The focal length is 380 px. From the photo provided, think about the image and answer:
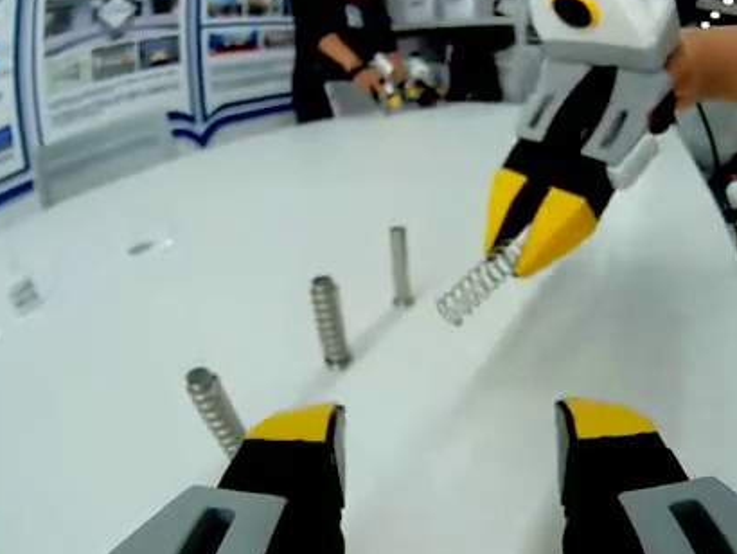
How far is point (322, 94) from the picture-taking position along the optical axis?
137.9 centimetres

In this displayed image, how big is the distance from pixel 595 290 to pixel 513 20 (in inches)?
86.56

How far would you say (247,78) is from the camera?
207.6cm

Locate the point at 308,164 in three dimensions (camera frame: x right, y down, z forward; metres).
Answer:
(-0.117, -0.204, 0.685)

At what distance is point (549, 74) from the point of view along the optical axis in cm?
18.3

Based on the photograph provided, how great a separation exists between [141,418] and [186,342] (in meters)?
0.073

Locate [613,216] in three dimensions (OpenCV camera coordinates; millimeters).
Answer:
(275, -63, 362)

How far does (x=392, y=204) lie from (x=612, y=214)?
263 millimetres

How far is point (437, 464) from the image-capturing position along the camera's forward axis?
6.31 inches

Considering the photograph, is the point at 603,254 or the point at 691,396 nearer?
the point at 691,396

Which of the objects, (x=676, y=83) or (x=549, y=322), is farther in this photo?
(x=549, y=322)

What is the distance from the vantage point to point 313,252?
1.189 ft

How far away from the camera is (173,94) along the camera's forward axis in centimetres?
176.7

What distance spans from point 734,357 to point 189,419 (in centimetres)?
33.7

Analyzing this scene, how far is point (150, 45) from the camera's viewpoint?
1.531 m

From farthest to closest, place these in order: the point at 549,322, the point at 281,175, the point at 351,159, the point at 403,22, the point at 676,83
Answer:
the point at 403,22
the point at 351,159
the point at 281,175
the point at 549,322
the point at 676,83

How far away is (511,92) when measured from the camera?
1988mm

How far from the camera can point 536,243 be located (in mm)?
165

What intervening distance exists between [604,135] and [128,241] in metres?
0.522

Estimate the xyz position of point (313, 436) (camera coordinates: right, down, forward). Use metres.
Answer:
(-0.016, 0.043, 0.096)

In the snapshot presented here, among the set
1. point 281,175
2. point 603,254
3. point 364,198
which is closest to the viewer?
point 603,254

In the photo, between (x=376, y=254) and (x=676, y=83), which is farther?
(x=376, y=254)

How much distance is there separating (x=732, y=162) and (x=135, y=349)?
1304 mm
